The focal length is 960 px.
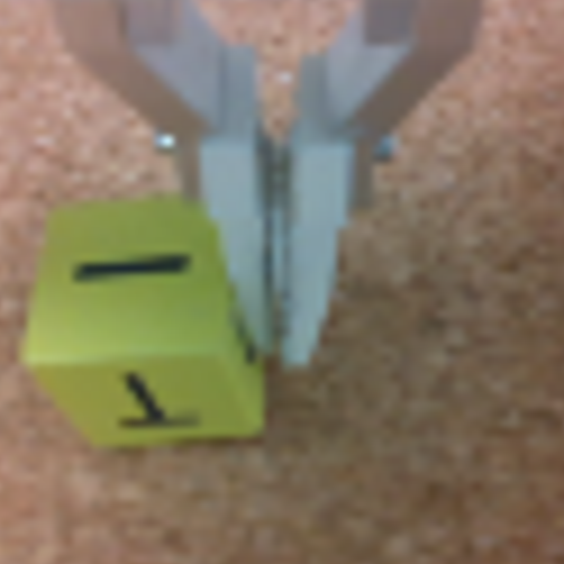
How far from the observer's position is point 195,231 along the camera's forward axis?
0.236 metres

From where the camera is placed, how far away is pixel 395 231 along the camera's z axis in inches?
8.08

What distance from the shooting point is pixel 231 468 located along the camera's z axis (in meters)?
0.180

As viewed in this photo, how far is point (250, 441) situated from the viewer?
7.19 inches

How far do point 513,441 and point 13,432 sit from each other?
96 mm

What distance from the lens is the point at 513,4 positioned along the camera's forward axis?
0.237 m

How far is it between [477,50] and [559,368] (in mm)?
86

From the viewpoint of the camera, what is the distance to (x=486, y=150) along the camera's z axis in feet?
0.703

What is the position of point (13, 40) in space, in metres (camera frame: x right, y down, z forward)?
(-0.068, -0.062, 0.249)

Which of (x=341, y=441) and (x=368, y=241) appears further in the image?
(x=368, y=241)

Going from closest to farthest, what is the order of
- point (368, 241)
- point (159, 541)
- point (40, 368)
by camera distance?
point (159, 541)
point (368, 241)
point (40, 368)

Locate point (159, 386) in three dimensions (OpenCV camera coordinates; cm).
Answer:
(-3.1, 2.6, 23.9)

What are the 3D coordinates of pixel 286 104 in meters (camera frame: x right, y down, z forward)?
(0.001, -0.042, 0.228)

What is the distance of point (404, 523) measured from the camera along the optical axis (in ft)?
0.561

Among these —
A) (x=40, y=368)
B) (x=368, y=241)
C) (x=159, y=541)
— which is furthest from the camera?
(x=40, y=368)

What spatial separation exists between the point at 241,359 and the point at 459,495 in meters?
0.083

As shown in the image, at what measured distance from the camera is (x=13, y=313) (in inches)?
8.02

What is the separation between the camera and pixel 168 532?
17.5 centimetres

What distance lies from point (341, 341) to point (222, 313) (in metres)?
0.043

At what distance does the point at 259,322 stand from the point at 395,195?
0.171 feet

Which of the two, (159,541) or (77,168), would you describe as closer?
(159,541)

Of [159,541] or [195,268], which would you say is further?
[195,268]
